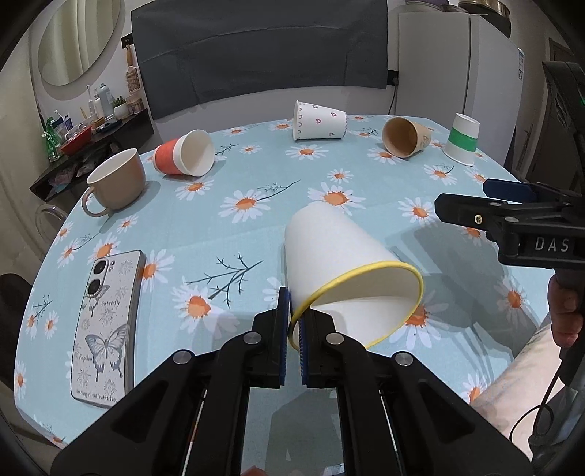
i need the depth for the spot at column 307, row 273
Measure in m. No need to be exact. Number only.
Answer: 0.11
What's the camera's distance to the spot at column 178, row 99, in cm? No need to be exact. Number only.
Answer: 76
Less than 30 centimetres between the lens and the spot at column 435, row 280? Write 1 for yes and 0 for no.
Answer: 1
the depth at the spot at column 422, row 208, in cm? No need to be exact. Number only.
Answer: 24
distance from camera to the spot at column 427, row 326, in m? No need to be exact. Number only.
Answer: 0.14
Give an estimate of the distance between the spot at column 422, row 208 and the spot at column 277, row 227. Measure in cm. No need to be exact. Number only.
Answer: 18
